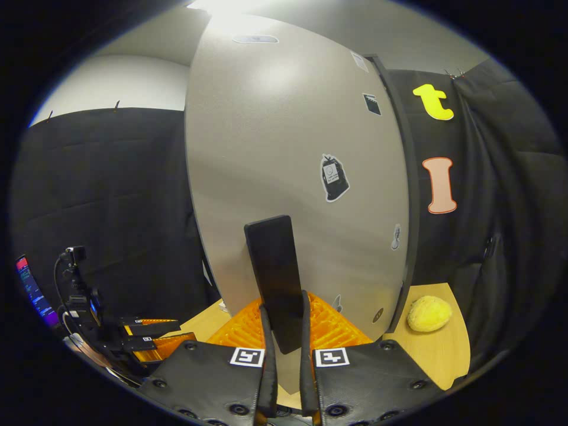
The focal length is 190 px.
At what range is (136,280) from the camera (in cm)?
83.5

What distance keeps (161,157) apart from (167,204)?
1.277ft

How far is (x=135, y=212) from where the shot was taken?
3.008ft

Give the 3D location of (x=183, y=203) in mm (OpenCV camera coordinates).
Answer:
(-711, -82, 1195)

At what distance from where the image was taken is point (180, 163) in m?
1.200

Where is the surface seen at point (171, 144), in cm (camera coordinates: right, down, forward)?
(-84.1, -58.9, 114.8)

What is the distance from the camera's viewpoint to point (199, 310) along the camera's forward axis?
1.114 metres

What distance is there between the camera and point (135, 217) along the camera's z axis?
0.909 metres

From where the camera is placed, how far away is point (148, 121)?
0.979 meters

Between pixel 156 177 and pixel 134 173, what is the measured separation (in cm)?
17.4

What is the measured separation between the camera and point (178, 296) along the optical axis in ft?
3.387

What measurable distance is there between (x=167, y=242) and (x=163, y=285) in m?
0.333

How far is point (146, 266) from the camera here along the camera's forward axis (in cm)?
91.3

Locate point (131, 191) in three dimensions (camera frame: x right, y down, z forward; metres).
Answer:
(-0.967, -0.158, 0.898)

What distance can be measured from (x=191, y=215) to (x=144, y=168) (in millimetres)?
517

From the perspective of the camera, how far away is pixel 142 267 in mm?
892

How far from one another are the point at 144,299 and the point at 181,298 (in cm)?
28.0
